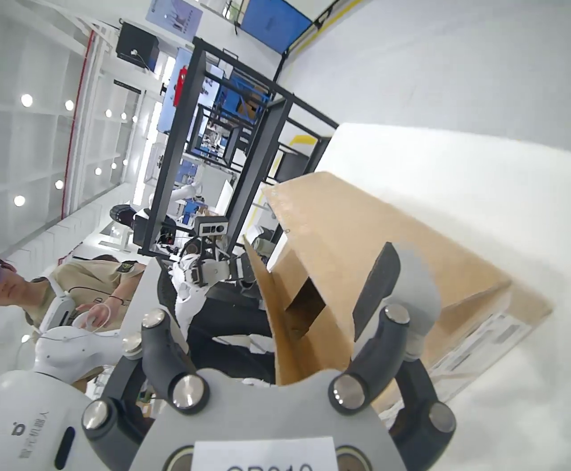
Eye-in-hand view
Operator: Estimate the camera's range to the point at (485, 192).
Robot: About 28.0 centimetres
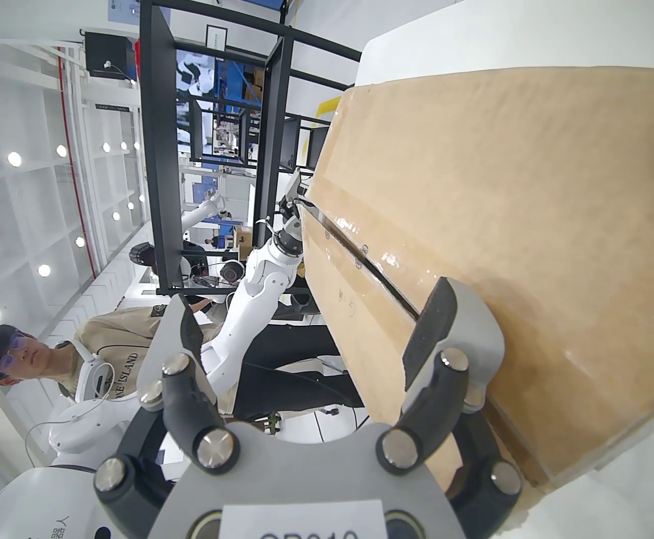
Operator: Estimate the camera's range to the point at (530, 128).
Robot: About 8.8 centimetres
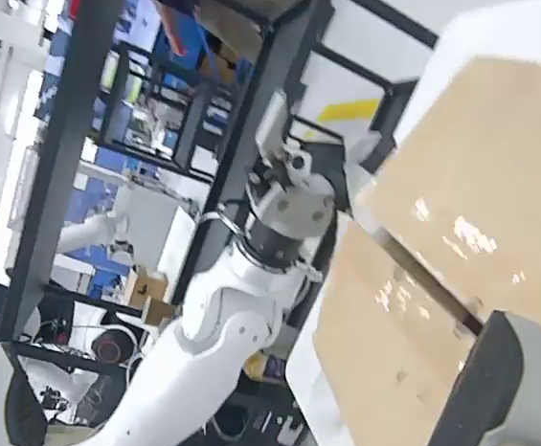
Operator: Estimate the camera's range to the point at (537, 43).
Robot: About 49.9 centimetres
